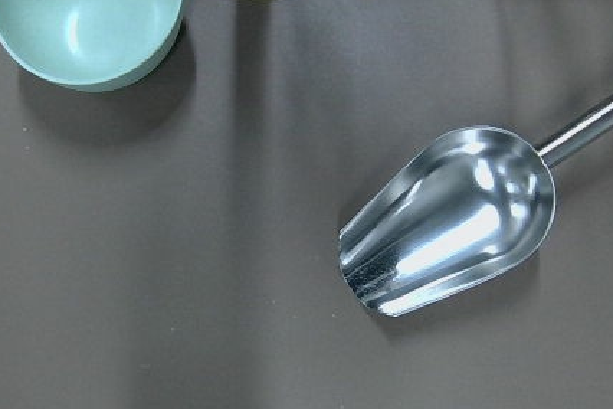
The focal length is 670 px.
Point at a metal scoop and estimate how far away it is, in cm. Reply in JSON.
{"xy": [466, 210], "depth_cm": 44.6}
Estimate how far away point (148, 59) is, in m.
0.445
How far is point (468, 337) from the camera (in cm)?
46.1
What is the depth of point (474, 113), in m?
0.479
